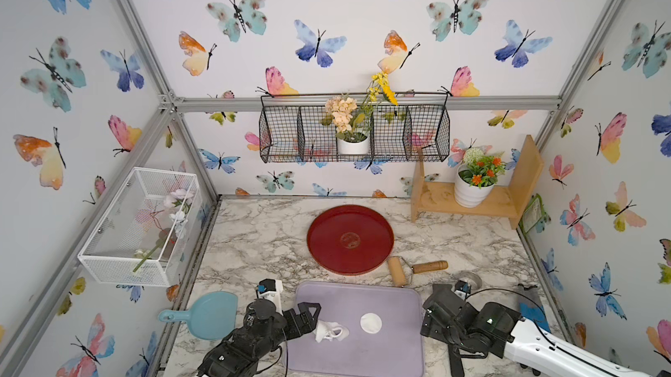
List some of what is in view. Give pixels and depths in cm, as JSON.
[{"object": "teal plastic scoop", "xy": [209, 316], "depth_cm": 92.1}, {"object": "wooden shelf", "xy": [439, 198], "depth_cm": 113.0}, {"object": "red round tray", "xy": [349, 239], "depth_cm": 110.5}, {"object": "pink artificial flower stem", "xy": [179, 220], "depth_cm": 71.7}, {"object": "white ribbed flower pot", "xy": [467, 195], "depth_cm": 105.9}]
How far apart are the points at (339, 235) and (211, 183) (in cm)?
54.6
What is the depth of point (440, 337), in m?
0.704
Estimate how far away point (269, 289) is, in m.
0.713
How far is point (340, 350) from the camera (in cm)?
86.1
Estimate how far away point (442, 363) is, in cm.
84.5
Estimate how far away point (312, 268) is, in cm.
102.9
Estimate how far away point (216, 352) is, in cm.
57.5
